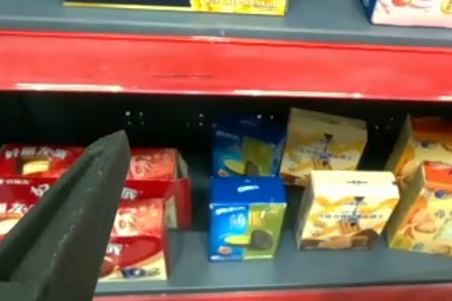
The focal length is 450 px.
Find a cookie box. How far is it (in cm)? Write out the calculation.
Pixel: (350, 200)
Edges: (300, 210), (391, 210)
Apparent size = 391 - 300 = 91 px
Real size: about 11.8 cm
Depth = focal length * real size / apparent size = 450 * 11.8 / 91 = 58.4 cm
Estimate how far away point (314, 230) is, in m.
0.60
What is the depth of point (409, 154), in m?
0.64
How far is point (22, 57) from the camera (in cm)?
27.6
